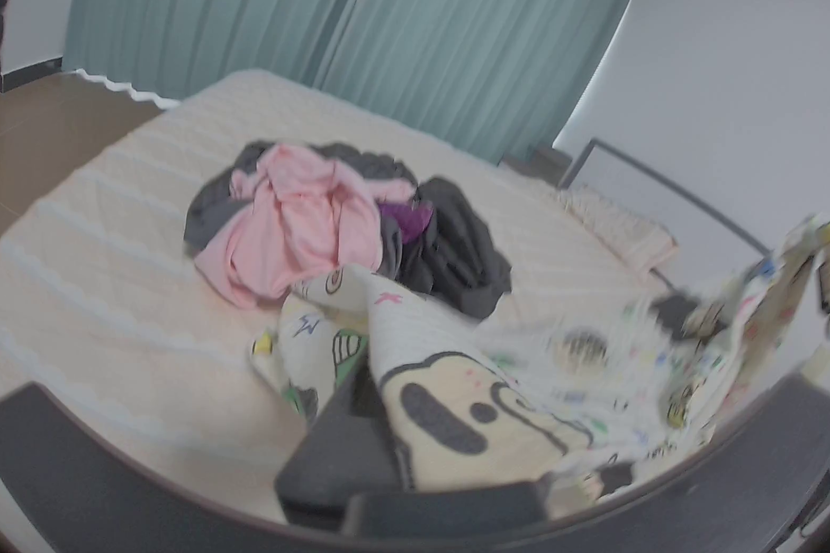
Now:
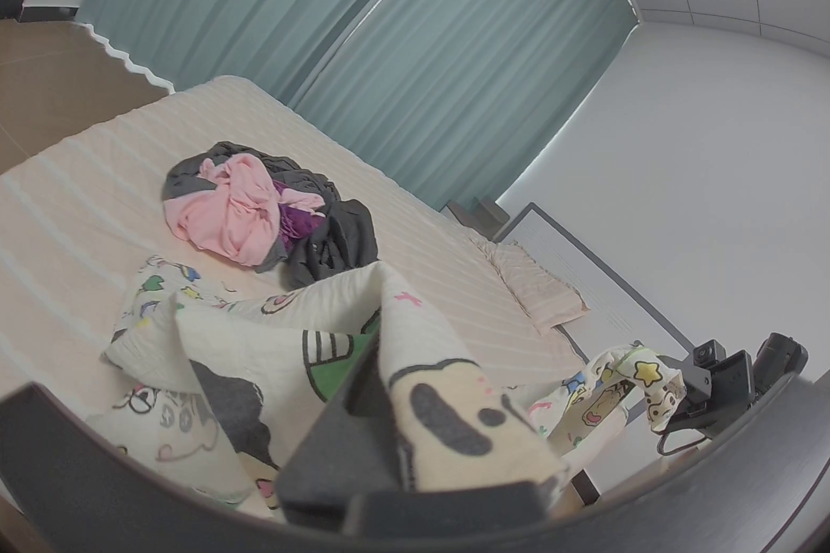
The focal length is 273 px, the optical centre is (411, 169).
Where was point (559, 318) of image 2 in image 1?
[654, 260]
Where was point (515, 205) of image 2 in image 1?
[575, 144]
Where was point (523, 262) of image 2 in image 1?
[601, 206]
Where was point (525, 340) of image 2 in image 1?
[635, 291]
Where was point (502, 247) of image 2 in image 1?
[575, 193]
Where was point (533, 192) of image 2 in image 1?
[592, 127]
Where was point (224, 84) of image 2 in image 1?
[235, 80]
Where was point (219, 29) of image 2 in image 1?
[215, 28]
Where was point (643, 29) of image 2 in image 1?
out of view
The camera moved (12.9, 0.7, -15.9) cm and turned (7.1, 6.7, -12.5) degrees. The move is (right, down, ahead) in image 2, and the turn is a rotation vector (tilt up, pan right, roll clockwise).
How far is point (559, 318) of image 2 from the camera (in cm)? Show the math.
Match in image 1: (654, 260)
Lens distortion: too large to triangulate
Depth ≈ 115.7 cm
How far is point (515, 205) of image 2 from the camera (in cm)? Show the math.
Match in image 1: (575, 144)
Lens distortion: too large to triangulate
Depth ≈ 207.7 cm
